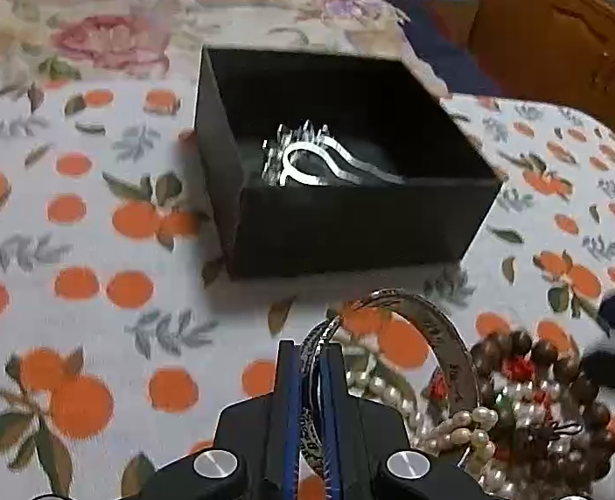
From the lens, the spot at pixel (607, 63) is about 1.369 m away.
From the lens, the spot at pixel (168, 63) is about 0.973 m away.
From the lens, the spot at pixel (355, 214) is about 0.233 m away.
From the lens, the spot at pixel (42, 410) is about 0.179 m away.
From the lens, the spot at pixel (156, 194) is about 0.276 m away.
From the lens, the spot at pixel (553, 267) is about 0.302 m away.
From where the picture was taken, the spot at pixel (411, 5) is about 1.485 m away.
